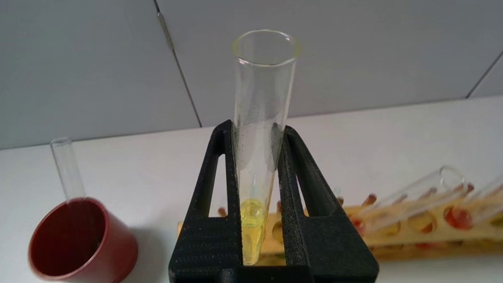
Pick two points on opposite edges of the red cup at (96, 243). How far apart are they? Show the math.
Physical size ≈ 10.9 cm
Edges: (33, 233), (137, 250)
Size in pixels = √((137 - 33)² + (250 - 233)²) = 105 px
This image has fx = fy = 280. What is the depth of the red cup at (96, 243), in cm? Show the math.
Distance from the camera = focal length · physical size / size in pixels = 280 · 10.9 / 105 = 29.1 cm
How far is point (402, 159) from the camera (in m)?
0.38
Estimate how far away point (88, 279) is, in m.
0.28
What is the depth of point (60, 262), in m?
0.30
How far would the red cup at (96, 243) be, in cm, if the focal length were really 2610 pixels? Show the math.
Distance from the camera = focal length · physical size / size in pixels = 2610 · 10.9 / 105 = 270.9 cm
